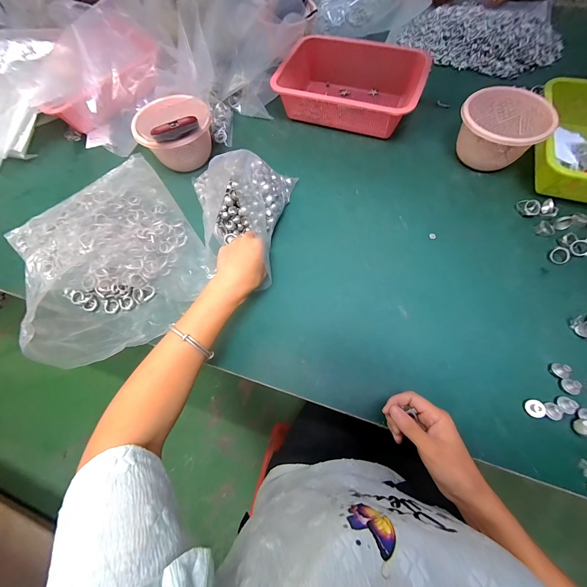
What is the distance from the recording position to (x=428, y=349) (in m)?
0.391

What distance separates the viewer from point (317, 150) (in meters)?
0.583

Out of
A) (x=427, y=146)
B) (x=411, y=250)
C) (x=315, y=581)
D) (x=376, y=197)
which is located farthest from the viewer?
(x=427, y=146)

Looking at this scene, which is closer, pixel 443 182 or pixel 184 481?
pixel 443 182

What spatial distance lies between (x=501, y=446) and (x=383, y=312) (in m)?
0.219

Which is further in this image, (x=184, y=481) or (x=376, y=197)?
(x=184, y=481)

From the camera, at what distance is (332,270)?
1.463ft

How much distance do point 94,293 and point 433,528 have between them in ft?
1.800

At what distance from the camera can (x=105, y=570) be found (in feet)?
0.547

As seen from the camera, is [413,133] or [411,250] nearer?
[411,250]

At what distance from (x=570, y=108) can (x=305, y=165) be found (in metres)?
0.647

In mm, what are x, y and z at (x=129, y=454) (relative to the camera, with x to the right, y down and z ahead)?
(-146, 143, 236)

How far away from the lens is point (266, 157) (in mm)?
581

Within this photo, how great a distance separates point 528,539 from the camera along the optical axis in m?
0.261

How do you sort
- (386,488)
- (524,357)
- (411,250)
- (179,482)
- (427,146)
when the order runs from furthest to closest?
(179,482), (427,146), (411,250), (524,357), (386,488)

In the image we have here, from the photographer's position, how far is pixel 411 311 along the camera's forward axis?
1.368 ft

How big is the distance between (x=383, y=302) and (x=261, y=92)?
567 millimetres

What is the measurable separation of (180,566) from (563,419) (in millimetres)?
447

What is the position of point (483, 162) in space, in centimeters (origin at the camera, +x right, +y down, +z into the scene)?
(36.9, -25.5, 51.3)

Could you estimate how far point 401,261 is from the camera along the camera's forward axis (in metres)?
0.462

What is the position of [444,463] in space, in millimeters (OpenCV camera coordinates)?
(155, 174, 271)

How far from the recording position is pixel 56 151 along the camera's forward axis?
2.038ft

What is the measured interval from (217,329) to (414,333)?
0.289 m
